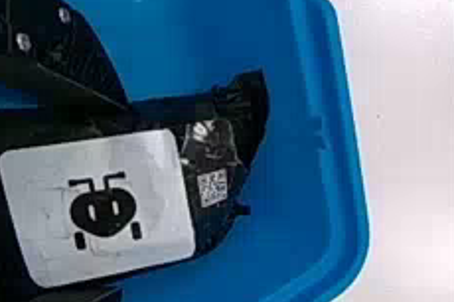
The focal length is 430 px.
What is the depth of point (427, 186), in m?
0.336
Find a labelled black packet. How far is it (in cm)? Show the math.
Location: (93, 196)
Edge pixels: (89, 115), (108, 278)
Span in the image = √((108 − 89)² + (278 − 115)²) = 164 px
Physical span ≈ 6.3 cm
Distance from the camera = focal length × physical span ÷ span in the image = 430 × 6.3 ÷ 164 = 16.5 cm
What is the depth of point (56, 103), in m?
0.154
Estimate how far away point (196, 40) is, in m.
0.200
